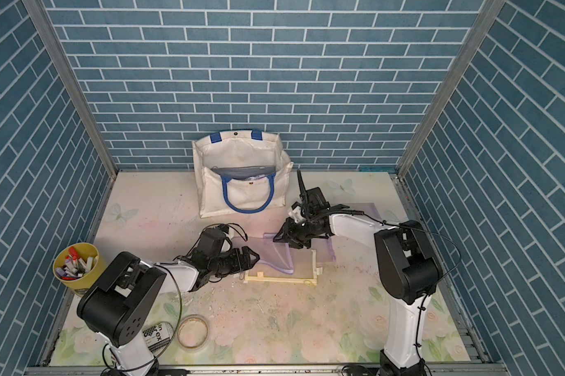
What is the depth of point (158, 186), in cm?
118.9
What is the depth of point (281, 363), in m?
0.79
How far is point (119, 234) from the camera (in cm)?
104.6
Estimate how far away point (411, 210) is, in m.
1.16
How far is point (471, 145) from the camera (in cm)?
89.6
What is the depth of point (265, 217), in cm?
108.3
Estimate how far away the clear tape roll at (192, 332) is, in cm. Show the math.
Edges: (175, 332), (209, 332)
Real size ≈ 9.2 cm
Size in pixels = 209 - 175 = 34 px
Focal length ≈ 300 px
Distance = focal length * real size / size in pixels = 300 * 9.2 / 34 = 81.2 cm
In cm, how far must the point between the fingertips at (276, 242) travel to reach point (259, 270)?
10.5
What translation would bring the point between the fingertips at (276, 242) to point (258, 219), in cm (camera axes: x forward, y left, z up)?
9.5, 5.5, 6.8
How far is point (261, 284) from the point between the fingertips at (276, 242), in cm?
14.3
